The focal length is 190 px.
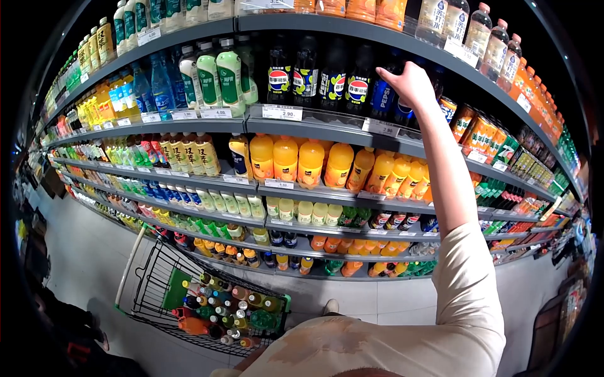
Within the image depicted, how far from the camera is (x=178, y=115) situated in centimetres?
44.8

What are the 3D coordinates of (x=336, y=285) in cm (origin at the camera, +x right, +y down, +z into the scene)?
(23.0, 83.1, 152.8)

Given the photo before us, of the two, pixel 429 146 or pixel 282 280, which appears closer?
pixel 429 146

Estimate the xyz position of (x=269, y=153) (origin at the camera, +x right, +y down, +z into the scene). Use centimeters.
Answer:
(-12.9, -11.8, 61.0)

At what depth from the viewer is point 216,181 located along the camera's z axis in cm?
69.4

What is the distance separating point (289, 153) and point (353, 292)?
1404mm

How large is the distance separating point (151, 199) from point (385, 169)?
1256 mm

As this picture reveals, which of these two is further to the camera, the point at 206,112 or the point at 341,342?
the point at 206,112

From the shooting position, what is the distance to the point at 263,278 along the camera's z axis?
4.864ft

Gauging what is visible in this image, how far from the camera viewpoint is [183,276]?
858 mm

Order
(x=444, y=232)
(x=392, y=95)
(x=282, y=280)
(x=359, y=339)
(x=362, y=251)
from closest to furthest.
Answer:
(x=359, y=339) → (x=444, y=232) → (x=392, y=95) → (x=362, y=251) → (x=282, y=280)

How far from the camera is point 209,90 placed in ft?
1.37

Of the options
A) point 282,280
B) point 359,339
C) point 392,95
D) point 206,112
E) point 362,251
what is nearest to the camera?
point 359,339

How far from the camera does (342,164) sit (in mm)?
619

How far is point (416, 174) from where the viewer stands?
59.8cm

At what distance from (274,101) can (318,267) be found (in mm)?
1340

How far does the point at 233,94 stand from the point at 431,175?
0.49 metres

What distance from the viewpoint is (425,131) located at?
30.5 cm

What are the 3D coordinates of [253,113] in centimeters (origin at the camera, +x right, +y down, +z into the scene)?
(-15.4, -21.2, 49.0)

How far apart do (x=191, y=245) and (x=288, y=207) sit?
108.7 cm

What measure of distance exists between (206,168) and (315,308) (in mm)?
1302

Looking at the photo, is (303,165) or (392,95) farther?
(303,165)

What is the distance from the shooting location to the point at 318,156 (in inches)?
23.46
